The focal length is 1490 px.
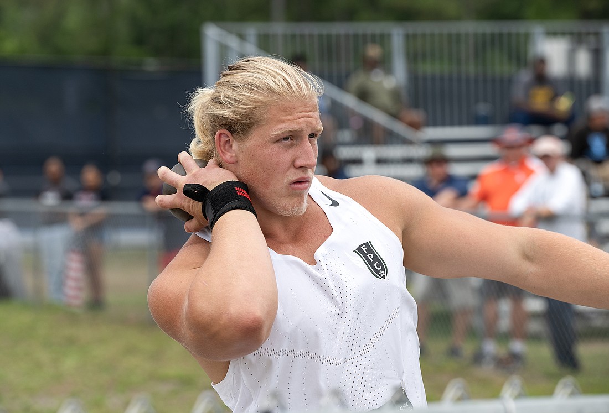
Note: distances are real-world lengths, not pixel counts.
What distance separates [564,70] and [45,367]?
13.4 meters

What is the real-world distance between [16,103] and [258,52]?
1148cm

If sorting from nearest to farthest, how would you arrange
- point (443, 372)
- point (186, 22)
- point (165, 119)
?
point (443, 372)
point (165, 119)
point (186, 22)

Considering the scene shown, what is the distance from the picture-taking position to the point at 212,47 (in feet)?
72.7

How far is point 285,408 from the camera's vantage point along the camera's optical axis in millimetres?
4336

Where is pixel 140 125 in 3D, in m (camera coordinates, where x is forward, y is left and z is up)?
(33.37, 3.67, 1.82)

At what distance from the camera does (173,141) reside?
3325 cm

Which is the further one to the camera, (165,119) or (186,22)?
(186,22)

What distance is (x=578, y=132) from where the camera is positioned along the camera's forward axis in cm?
1855

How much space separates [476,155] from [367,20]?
45110 mm

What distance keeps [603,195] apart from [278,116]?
48.7 ft

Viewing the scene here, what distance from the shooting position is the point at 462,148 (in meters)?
25.3

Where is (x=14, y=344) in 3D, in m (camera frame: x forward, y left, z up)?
(17.84, 3.47, -1.65)

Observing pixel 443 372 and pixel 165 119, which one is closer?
pixel 443 372

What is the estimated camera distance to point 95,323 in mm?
19469

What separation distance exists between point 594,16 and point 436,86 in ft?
84.6

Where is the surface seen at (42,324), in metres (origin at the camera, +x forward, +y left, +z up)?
(19.62, 3.43, -1.55)

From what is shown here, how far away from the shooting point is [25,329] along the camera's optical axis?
750 inches

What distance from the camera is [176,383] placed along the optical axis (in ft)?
47.2

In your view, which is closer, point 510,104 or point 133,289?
point 133,289

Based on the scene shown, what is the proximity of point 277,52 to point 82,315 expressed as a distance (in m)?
6.38

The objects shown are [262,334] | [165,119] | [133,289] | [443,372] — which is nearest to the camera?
[262,334]

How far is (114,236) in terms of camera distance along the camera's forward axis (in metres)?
19.4
